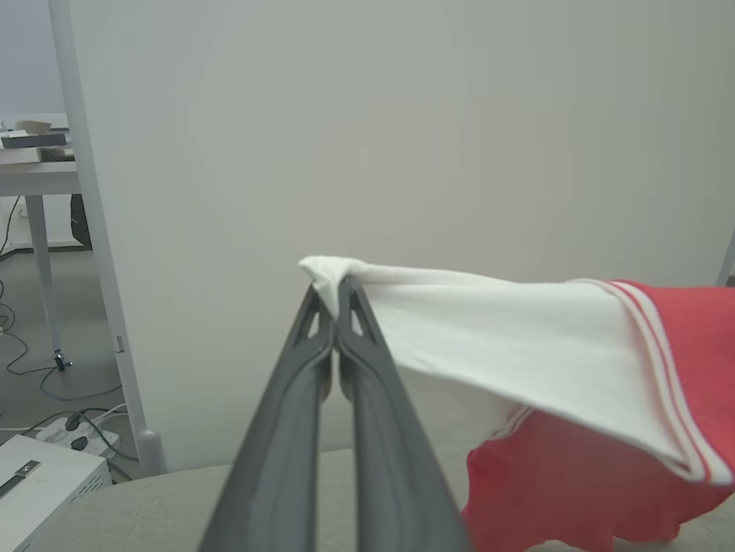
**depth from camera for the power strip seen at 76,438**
84.4 cm

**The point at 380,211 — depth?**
59.2 cm

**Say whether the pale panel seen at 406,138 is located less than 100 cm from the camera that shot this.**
yes

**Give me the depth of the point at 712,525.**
43.5 cm

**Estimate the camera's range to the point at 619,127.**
62.7 cm

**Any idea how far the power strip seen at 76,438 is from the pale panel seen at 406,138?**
103.0 cm

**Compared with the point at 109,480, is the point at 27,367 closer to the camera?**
no

